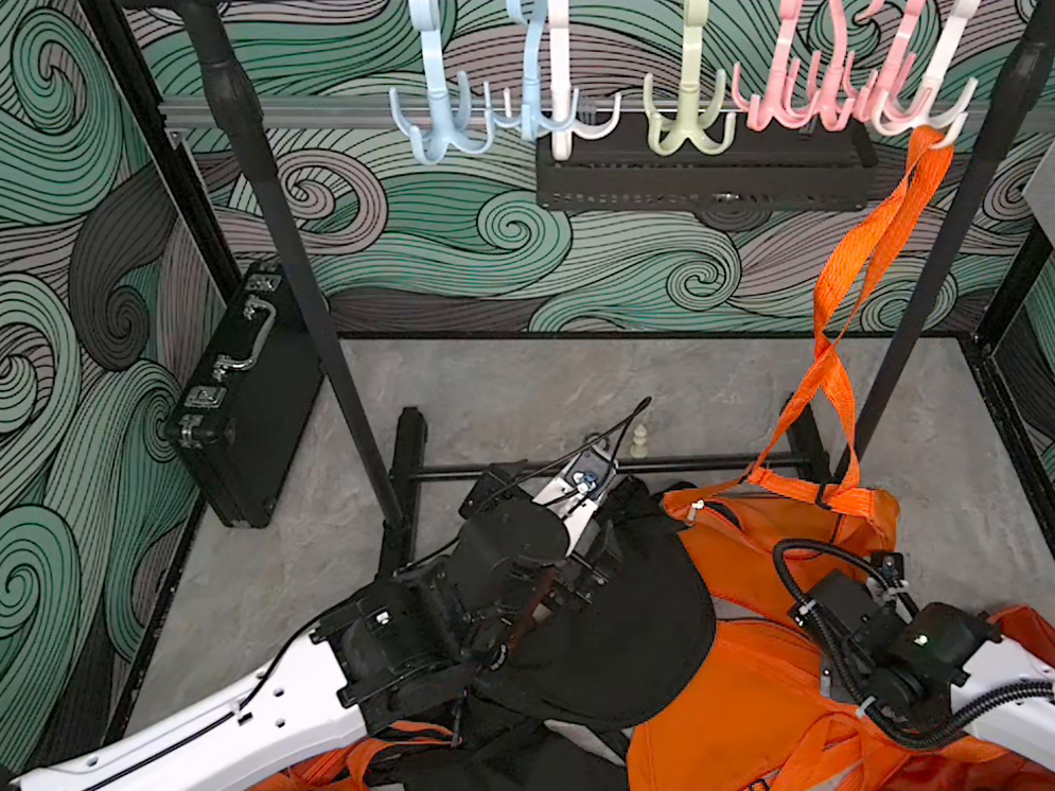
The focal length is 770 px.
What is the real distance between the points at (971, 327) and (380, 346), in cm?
97.7
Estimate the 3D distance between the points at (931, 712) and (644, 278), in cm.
78.0
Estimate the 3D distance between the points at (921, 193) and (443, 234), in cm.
73.7
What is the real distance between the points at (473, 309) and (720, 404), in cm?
42.3
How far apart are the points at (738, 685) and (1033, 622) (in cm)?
34.5
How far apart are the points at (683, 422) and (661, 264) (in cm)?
25.0
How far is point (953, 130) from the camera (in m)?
0.549
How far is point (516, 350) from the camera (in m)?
1.223
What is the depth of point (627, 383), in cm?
118.9
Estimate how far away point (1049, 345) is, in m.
1.135
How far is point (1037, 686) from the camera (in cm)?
53.3
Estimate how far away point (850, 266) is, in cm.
62.8
